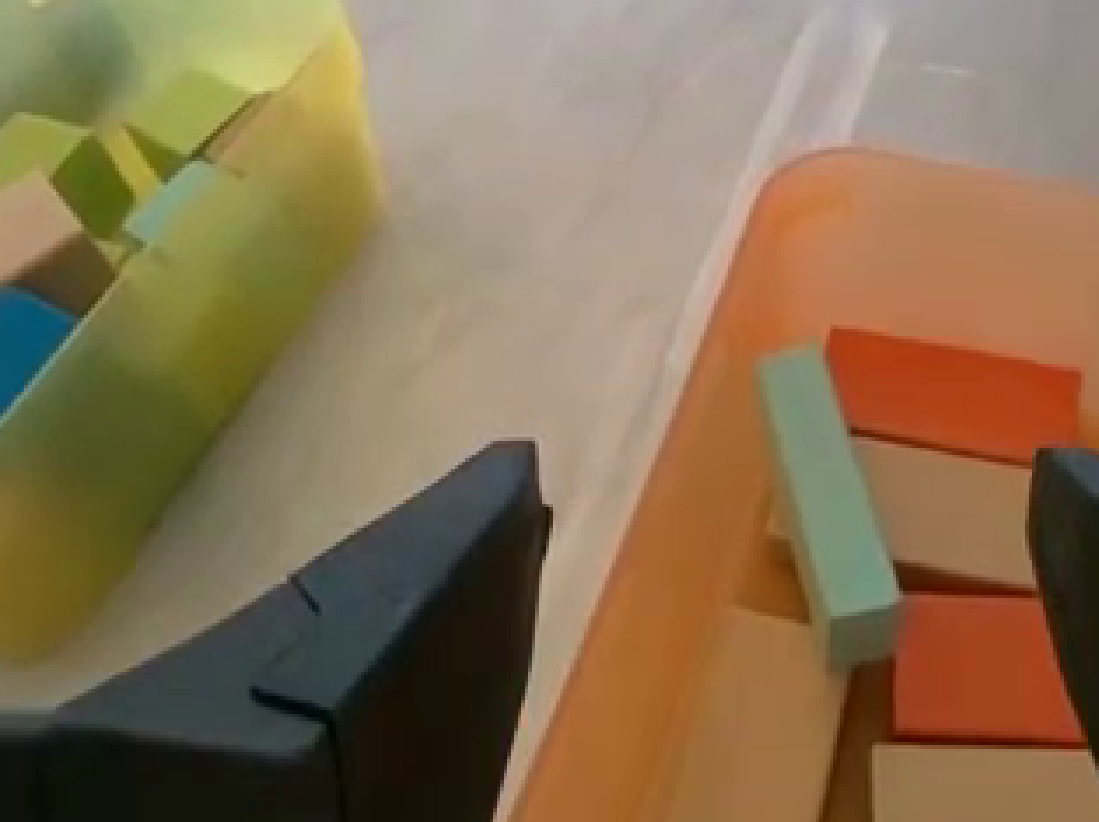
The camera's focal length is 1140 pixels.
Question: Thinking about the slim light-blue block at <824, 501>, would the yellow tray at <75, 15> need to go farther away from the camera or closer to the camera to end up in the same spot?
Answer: Closer.

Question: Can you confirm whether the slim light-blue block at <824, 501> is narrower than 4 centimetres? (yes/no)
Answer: Yes.

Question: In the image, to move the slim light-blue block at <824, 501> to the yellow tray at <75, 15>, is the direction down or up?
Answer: Up.

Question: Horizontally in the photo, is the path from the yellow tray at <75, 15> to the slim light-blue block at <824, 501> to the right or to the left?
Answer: Right.

